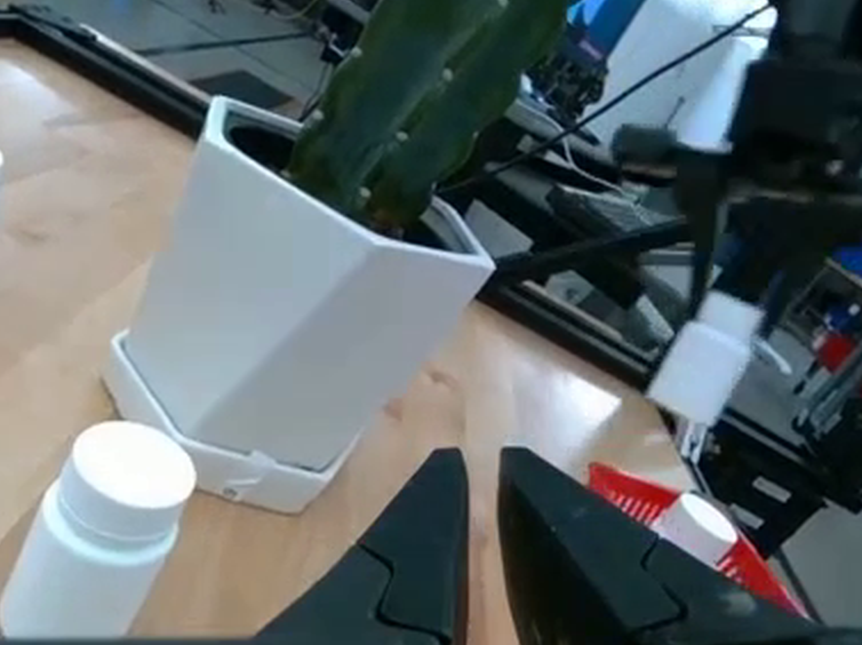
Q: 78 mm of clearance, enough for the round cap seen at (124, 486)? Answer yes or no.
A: Yes
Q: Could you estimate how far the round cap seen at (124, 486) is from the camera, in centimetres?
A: 20.4
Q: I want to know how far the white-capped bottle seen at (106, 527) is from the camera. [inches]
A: 8.0
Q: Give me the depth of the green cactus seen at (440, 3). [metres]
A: 0.271
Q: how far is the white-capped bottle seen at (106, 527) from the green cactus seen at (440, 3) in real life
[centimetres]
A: 21.1
